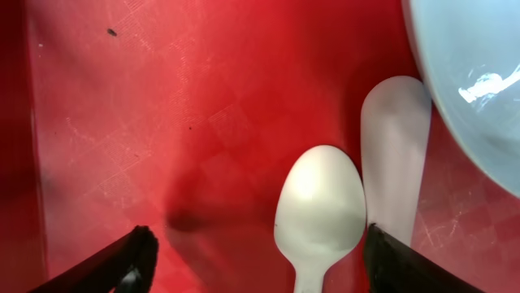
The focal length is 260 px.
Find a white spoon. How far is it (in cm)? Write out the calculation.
Pixel: (320, 220)
Opposite edges: (275, 219), (365, 219)
Apparent size = 365 - 275 = 90 px
Real size ~ 3.5 cm
Distance = focal length * real size / apparent size = 260 * 3.5 / 90 = 10.1 cm
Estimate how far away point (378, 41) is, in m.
0.08
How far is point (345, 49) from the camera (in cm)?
8.2
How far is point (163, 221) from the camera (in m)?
0.10
